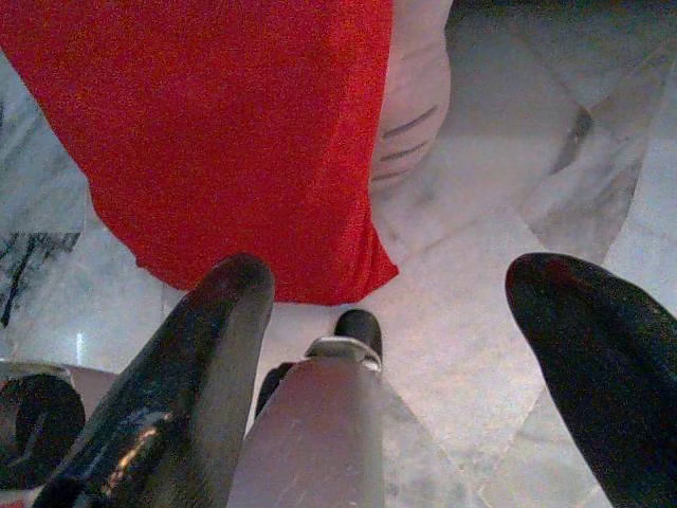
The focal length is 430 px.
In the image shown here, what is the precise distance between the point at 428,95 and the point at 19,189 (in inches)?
26.90

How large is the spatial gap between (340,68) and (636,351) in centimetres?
24.6

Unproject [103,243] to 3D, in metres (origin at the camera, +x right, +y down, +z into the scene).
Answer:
(-0.369, -0.004, 0.678)

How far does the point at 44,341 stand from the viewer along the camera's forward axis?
2.254 ft

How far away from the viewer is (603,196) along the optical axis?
0.581m

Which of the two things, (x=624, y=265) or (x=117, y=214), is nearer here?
(x=117, y=214)

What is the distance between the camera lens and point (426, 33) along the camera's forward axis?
1.224ft

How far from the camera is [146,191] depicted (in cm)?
39.1

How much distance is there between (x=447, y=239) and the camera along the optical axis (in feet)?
1.965

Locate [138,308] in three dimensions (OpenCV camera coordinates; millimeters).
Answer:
(-306, 98, 664)

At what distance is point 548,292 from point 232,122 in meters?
0.263

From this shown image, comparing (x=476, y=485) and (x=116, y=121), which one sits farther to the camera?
(x=476, y=485)

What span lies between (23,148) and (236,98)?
63.0 cm

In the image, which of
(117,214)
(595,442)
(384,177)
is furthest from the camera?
(384,177)

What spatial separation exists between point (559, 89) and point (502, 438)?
1.607ft

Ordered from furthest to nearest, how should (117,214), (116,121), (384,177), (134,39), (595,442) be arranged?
(384,177), (117,214), (116,121), (134,39), (595,442)

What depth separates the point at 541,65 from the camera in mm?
601

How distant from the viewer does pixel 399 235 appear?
60.8cm

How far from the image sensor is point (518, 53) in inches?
23.83

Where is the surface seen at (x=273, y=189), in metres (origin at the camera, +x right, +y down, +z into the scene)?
(-0.051, -0.048, 0.359)

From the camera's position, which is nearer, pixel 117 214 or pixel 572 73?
pixel 117 214

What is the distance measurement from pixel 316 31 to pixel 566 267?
0.213 metres

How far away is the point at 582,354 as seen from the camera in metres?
0.074
